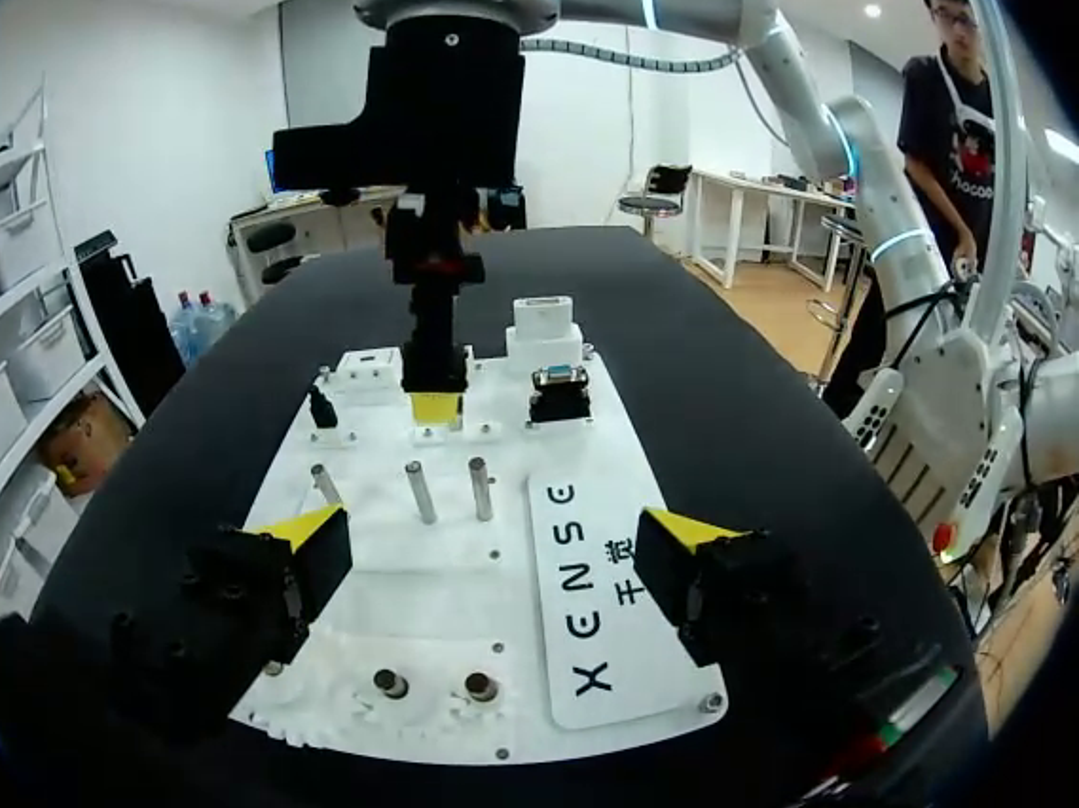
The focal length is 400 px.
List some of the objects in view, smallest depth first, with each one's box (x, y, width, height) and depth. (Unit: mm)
1. metal peg: [374, 670, 36, 30]; 95 mm
2. white assembly board: [231, 357, 497, 407]; 158 mm
3. metal peg: [468, 457, 25, 65]; 180 mm
4. metal peg: [404, 461, 34, 64]; 194 mm
5. black connector: [309, 385, 29, 46]; 253 mm
6. white connector block: [506, 296, 78, 80]; 306 mm
7. black office chair: [618, 165, 74, 76]; 1874 mm
8. white desk: [688, 171, 163, 121]; 1964 mm

